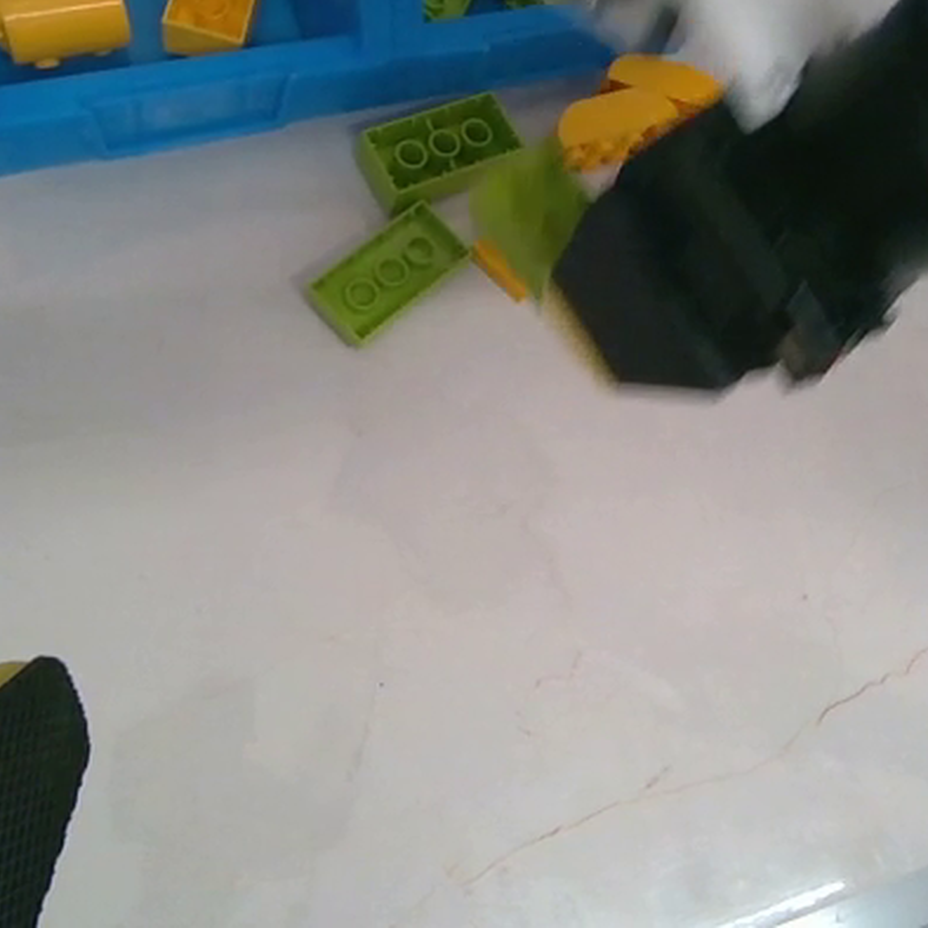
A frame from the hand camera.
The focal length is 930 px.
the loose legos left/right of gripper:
left
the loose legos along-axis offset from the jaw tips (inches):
11.2
